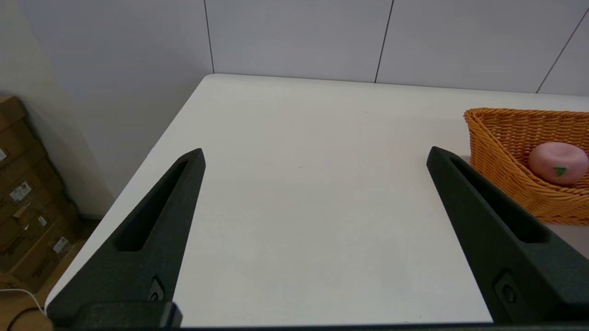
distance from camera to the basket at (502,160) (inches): 13.8
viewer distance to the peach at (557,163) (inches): 16.4
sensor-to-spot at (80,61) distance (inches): 26.7
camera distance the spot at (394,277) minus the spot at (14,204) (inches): -20.5
